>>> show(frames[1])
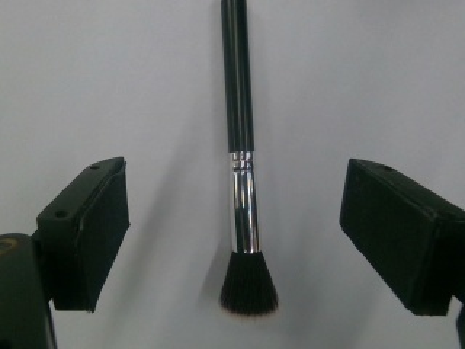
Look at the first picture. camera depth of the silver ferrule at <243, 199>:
15 centimeters
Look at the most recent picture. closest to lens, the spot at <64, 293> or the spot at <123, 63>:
the spot at <64, 293>
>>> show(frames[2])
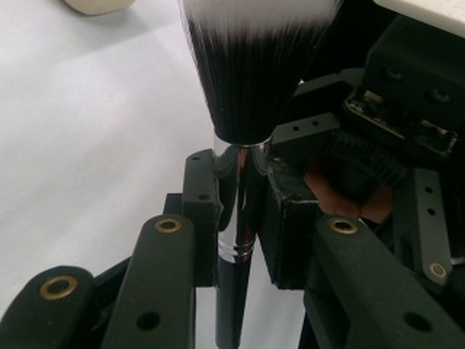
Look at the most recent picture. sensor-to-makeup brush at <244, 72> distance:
7 centimeters
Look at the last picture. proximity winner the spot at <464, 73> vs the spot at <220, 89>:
the spot at <220, 89>
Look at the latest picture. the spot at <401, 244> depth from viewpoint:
12 centimeters
